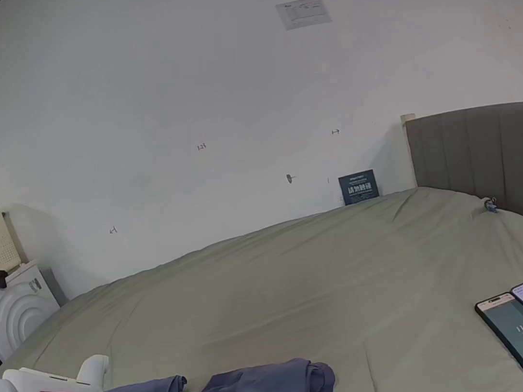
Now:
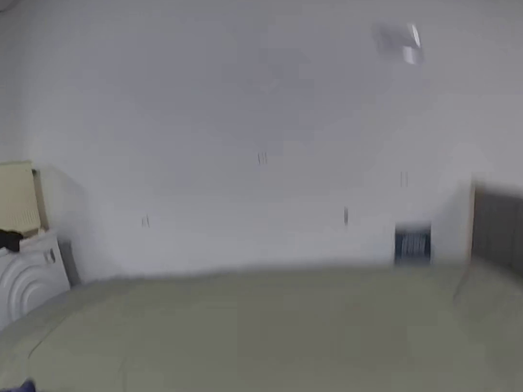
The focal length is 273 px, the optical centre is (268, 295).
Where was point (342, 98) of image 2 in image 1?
[260, 73]
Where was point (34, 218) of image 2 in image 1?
[13, 255]
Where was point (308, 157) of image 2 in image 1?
[241, 134]
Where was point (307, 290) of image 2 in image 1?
[259, 249]
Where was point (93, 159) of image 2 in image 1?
[53, 187]
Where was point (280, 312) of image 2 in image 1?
[235, 271]
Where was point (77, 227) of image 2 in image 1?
[54, 252]
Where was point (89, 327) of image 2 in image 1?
[79, 330]
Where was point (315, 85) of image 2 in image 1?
[232, 68]
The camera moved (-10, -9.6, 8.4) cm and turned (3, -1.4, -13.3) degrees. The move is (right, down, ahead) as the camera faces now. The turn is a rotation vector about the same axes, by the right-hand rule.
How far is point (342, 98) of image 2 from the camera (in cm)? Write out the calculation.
Same point in image 1: (260, 73)
Lens distortion: too large to triangulate
Depth by eye: about 93.1 cm
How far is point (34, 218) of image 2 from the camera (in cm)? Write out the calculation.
Same point in image 1: (13, 255)
Lens distortion: too large to triangulate
Depth by eye: about 125.7 cm
